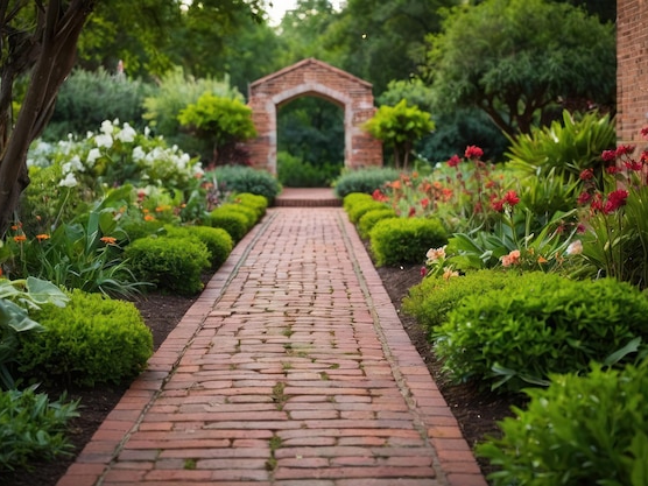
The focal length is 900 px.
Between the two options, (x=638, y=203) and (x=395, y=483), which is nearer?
(x=395, y=483)

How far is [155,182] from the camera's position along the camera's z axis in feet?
41.6

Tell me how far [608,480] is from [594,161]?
26.8 ft

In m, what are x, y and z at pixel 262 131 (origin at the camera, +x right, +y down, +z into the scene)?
(-1.57, -2.87, 23.10)

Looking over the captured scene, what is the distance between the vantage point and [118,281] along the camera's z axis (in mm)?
7427

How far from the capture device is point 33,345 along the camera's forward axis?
182 inches

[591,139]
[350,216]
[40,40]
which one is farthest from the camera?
[350,216]

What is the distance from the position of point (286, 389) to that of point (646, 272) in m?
2.84

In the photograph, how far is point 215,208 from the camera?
14.6 meters

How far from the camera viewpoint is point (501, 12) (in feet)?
65.2

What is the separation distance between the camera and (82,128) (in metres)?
22.5

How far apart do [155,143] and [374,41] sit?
59.1 ft

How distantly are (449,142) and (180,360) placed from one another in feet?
67.8

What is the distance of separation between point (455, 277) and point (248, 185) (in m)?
13.0

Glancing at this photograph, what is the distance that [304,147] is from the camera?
29978mm

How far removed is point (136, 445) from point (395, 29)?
89.7ft

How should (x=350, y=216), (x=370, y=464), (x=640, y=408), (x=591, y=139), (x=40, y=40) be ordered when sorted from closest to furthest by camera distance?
(x=640, y=408) → (x=370, y=464) → (x=40, y=40) → (x=591, y=139) → (x=350, y=216)

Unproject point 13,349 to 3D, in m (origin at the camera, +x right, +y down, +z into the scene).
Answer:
(-1.62, 0.55, 4.68)

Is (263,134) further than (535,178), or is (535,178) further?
(263,134)

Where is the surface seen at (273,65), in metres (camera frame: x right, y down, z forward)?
(-2.12, -7.42, 37.72)

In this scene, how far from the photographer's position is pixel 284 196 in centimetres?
2155

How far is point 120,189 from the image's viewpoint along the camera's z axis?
9393 millimetres
